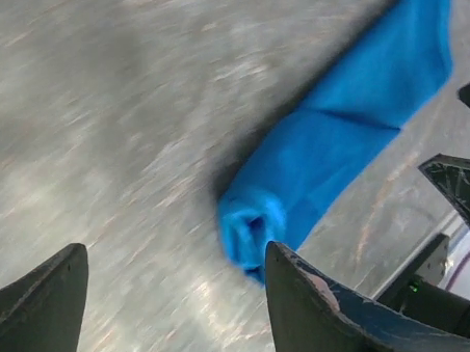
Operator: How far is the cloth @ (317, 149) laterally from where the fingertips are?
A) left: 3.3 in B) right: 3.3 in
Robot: B)
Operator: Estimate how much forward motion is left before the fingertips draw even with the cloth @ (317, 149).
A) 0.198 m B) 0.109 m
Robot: B)
